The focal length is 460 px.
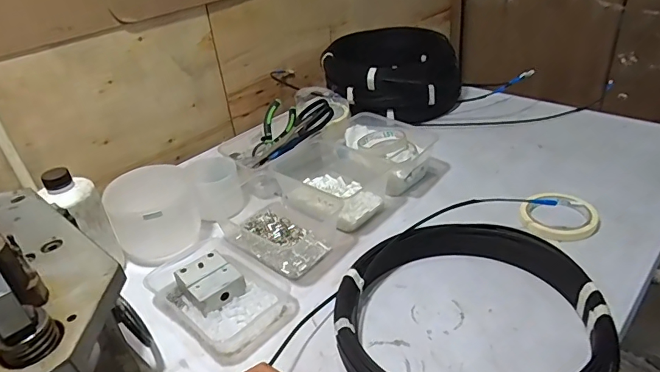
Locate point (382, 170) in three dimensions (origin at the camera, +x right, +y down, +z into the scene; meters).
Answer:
(0.081, -0.024, 0.715)

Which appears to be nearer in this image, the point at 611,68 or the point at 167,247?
the point at 167,247

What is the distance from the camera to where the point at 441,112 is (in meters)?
1.00

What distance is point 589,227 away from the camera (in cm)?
60.4

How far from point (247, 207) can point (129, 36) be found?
41.9 centimetres

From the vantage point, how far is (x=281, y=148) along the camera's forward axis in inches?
31.64

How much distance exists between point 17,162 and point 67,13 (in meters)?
0.26

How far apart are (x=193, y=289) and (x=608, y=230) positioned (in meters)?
0.57

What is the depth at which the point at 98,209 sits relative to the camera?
1.966 feet

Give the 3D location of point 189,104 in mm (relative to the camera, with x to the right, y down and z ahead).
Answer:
(-310, -180, 1023)

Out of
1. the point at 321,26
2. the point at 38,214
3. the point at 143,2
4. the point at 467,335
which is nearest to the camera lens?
the point at 38,214

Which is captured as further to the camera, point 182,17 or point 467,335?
point 182,17

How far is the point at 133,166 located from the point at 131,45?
0.24 m

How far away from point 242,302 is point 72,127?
0.52m

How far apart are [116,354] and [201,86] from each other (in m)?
0.72

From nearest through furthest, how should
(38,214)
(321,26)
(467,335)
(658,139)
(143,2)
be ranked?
(38,214), (467,335), (658,139), (143,2), (321,26)

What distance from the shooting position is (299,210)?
72.6 cm

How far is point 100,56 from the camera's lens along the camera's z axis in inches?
33.28

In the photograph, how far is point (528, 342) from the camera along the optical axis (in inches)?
19.25

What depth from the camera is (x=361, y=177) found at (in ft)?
2.52

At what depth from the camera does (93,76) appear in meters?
0.85

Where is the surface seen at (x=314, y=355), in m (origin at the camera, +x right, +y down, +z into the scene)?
(-0.017, 0.188, 0.513)

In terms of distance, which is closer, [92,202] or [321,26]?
[92,202]
